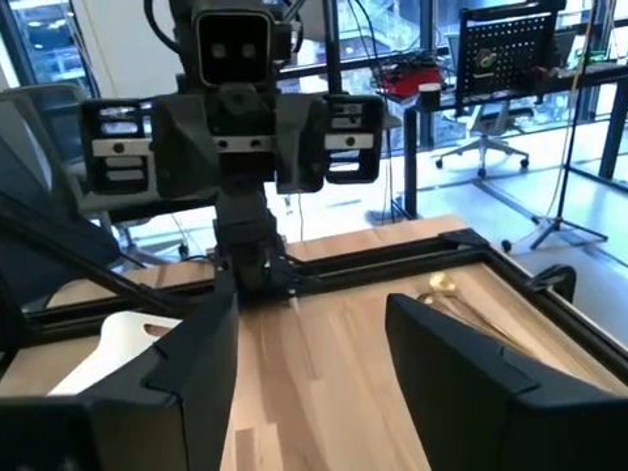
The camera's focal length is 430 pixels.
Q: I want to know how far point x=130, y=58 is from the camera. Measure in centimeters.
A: Roughly 270.7 cm from the viewpoint.
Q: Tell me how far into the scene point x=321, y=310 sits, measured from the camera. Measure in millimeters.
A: 616 mm or so.
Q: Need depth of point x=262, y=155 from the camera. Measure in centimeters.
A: About 27.2 cm from the camera.
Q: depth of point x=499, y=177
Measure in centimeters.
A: Depth: 329.7 cm.
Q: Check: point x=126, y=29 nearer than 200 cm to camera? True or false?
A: false
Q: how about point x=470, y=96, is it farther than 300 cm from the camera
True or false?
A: false
